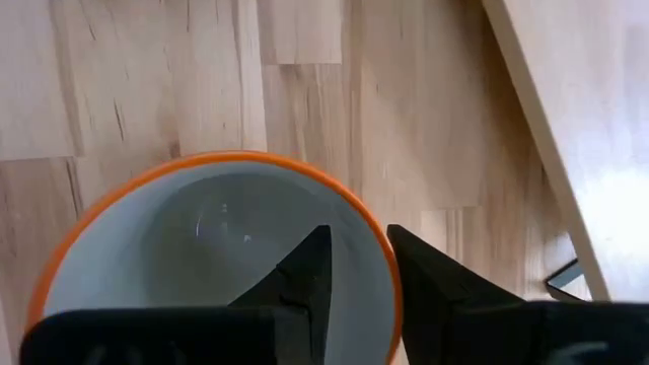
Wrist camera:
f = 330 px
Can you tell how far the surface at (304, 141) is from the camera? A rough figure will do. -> Roughly 18 centimeters from the viewpoint.
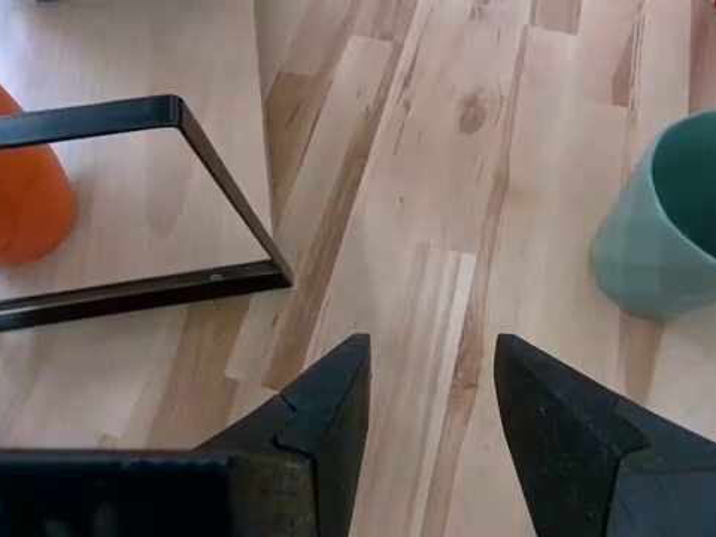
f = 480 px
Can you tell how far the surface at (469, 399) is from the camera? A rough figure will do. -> Roughly 28 centimeters from the viewpoint.
